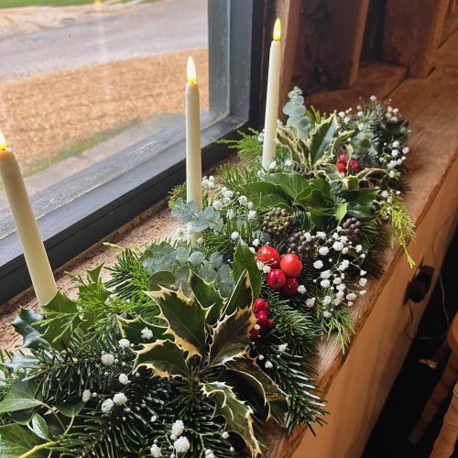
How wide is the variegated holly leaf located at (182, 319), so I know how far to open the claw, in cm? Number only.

4.5

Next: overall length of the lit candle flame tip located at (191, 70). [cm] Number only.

3.0

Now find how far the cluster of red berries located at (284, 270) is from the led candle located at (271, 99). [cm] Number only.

24.7

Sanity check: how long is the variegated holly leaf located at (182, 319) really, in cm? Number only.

8.1

